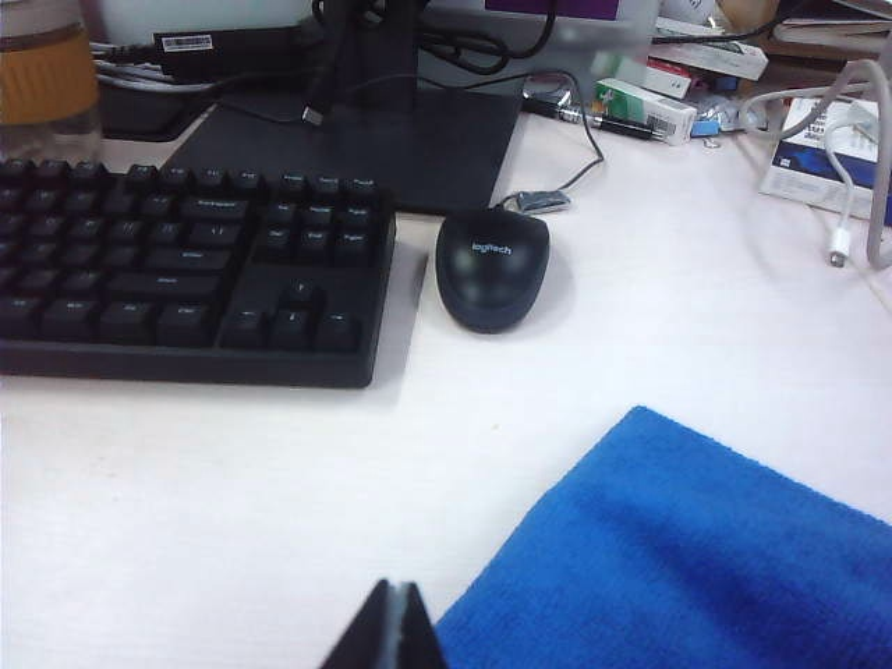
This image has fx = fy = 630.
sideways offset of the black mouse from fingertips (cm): right by 2.4
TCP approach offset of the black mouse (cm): 24.1
